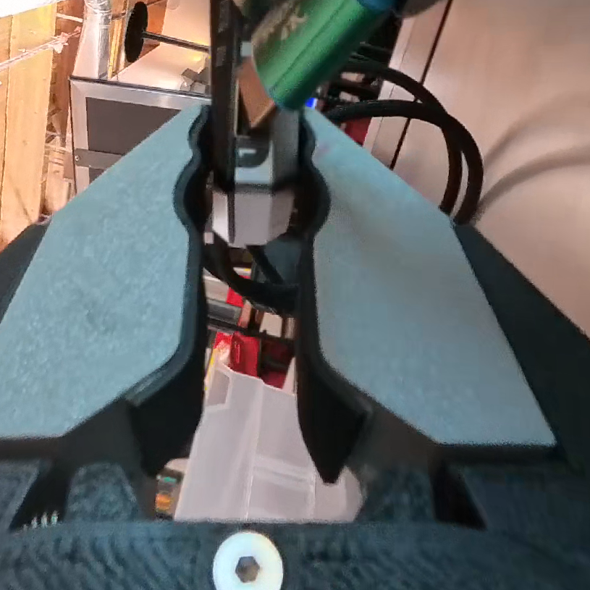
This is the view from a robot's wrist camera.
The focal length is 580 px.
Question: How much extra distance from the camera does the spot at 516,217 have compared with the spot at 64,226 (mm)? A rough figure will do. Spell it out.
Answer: One hundred forty-nine millimetres

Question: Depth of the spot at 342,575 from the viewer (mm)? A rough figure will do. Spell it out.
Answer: Fifty-six millimetres

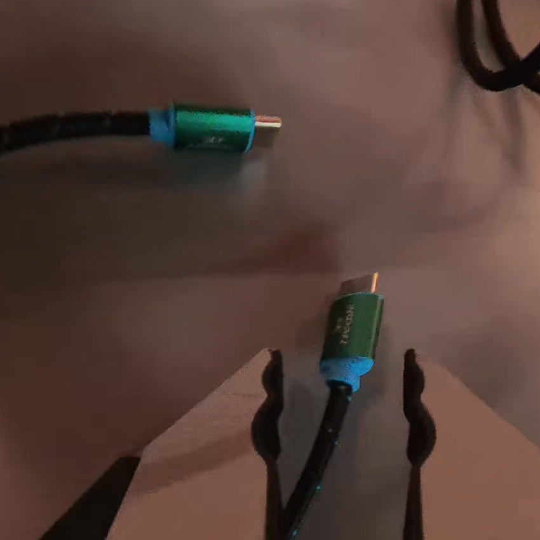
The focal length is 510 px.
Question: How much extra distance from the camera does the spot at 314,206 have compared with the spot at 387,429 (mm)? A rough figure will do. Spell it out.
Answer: Thirty-six millimetres

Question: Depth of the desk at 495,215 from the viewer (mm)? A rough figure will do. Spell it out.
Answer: Two hundred eighteen millimetres

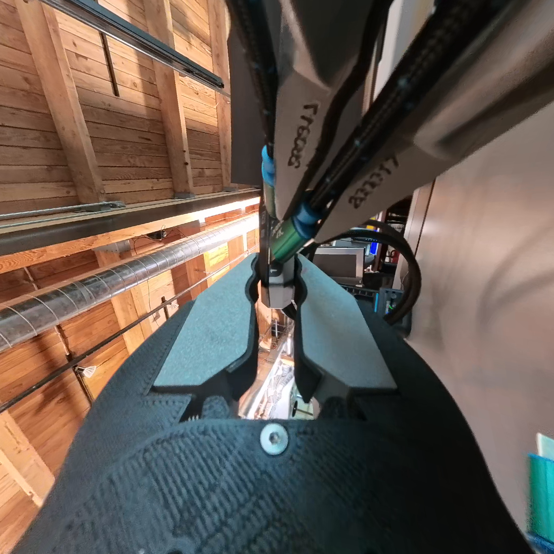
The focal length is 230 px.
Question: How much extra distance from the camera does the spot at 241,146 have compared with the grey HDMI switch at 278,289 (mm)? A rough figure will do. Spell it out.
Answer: Four hundred two millimetres

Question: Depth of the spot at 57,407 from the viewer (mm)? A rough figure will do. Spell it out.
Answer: Two thousand three hundred sixteen millimetres

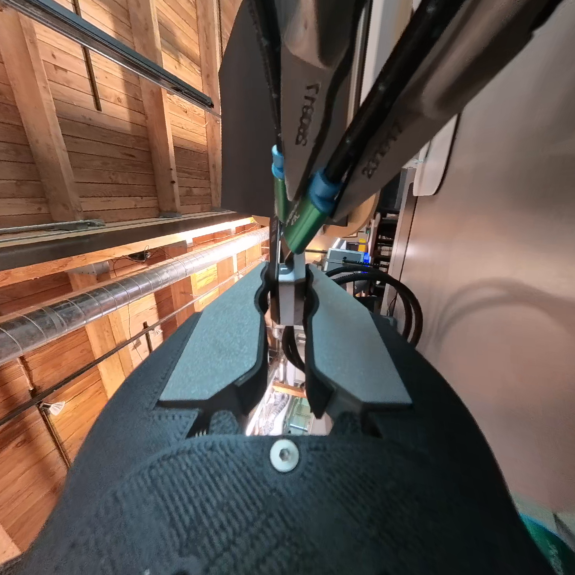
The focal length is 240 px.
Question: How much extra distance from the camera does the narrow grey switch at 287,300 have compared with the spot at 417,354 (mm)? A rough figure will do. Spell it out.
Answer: Forty millimetres

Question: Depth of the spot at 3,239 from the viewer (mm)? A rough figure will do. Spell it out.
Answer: One thousand six hundred forty-five millimetres

